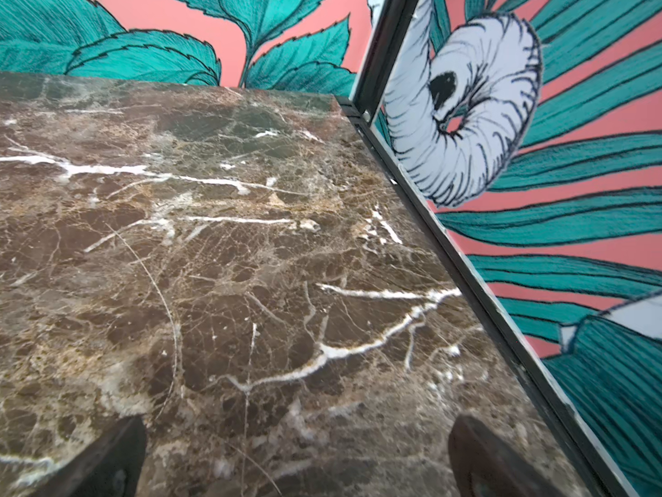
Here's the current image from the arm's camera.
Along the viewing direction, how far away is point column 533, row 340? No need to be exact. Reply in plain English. I'd say 0.30 metres.
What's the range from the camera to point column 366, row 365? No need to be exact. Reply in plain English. I'd estimate 0.19 metres.
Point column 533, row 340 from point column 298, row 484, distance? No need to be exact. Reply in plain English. They're about 0.26 metres apart.
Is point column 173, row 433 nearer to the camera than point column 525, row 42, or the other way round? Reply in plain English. Point column 173, row 433, it seems.
